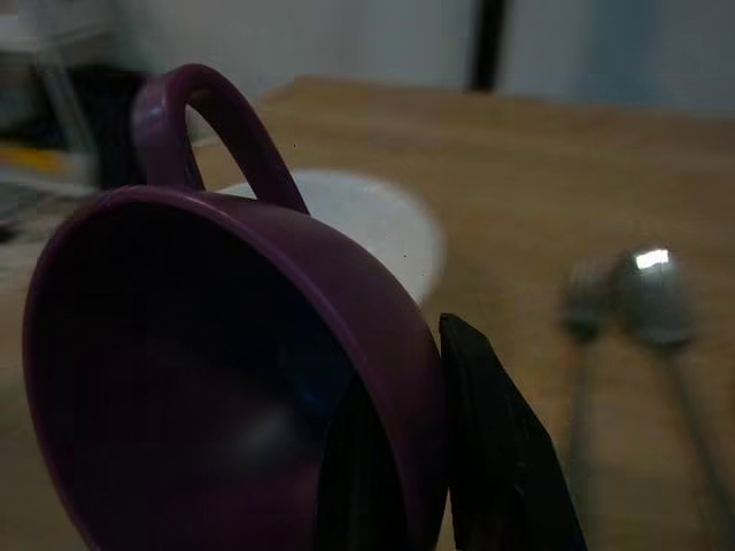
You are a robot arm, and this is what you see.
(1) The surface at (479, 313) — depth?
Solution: 22.5 centimeters
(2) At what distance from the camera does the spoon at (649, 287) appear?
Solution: 22.5 centimeters
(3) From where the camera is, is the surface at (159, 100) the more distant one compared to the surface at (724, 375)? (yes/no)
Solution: No
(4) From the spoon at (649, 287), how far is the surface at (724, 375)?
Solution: 5.0 centimeters
